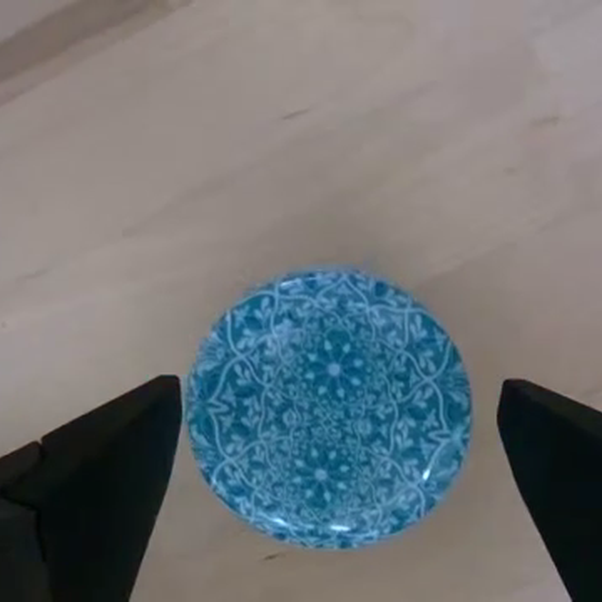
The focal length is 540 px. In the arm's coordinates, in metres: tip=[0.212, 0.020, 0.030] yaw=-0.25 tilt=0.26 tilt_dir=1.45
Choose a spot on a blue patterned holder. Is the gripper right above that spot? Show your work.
Blue patterned holder: pixel (330, 407)
Where the gripper would land: (336, 393)
Offset right in the image ~ -0.001 m
Offset up in the image ~ -0.003 m
Image right, in the arm's axes = (cos(yaw), sin(yaw)) = (cos(-0.25), sin(-0.25)) = (0.969, -0.247)
Image up, in the arm's axes = (-sin(yaw), cos(yaw)) = (0.247, 0.969)
Move = offset right * image right + offset up * image up = -0.001 * (0.969, -0.247) + (-0.003) * (0.247, 0.969) = (-0.002, -0.003) m
Goal = tip + move = (0.212, 0.020) + (-0.002, -0.003) = (0.210, 0.017) m
Distance to move = sqrt((-0.002)**2 + (-0.003)**2) = 0.004 m
Lined up (within 0.02 m)? 0.004 < 0.02, so yes
